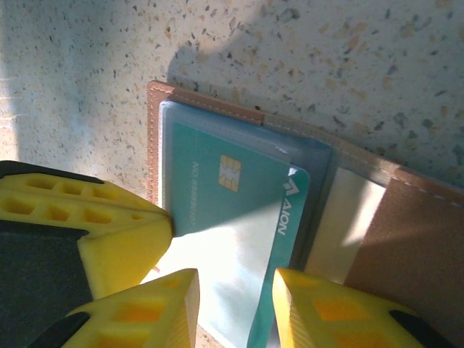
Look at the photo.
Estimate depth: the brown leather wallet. Roughly 7cm
